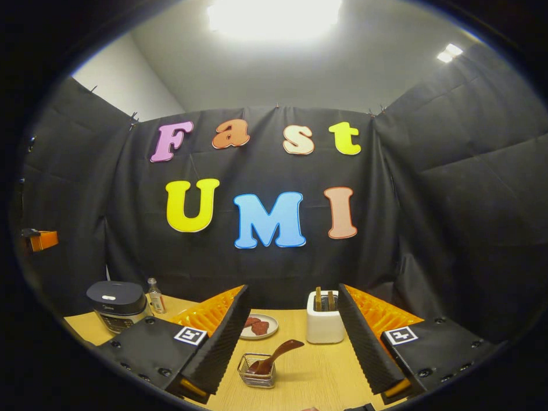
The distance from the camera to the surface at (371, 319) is 0.081 m.
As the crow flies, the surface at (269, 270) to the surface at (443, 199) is 0.924 m.
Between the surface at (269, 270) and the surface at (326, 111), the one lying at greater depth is the surface at (326, 111).
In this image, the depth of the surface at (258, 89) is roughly 2.363 m.
